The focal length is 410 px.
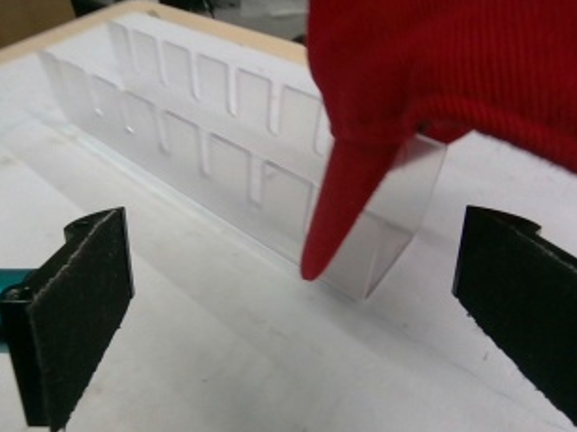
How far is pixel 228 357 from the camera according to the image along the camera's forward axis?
20.0 cm

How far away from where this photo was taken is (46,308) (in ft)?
0.20

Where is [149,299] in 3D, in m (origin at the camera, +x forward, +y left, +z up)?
(0.222, 0.078, -0.047)

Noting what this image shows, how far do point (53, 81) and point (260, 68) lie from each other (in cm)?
19.5

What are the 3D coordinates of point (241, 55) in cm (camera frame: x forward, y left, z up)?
(42.9, 5.0, 17.1)

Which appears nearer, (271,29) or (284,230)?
(284,230)

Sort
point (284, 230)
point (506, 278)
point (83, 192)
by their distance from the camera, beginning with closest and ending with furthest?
point (506, 278) < point (284, 230) < point (83, 192)

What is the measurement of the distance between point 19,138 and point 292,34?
78.83 inches

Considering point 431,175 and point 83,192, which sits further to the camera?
point 83,192

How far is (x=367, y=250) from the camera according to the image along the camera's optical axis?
0.620ft

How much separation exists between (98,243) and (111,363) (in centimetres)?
14.2

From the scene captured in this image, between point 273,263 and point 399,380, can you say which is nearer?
point 399,380

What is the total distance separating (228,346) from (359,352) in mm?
65

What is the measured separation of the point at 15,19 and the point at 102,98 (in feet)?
5.73

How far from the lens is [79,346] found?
0.235 ft

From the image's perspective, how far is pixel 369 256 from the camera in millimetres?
191

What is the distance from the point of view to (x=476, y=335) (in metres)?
0.21

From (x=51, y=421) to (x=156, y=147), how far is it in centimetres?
22.1

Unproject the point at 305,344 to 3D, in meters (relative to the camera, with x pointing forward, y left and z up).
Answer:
(0.206, -0.008, -0.064)

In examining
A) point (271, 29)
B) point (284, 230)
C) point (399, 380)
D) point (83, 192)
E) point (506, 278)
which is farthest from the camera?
point (271, 29)

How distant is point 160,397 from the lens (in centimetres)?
18.6

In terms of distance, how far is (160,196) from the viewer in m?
0.28

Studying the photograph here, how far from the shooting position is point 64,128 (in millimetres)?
337
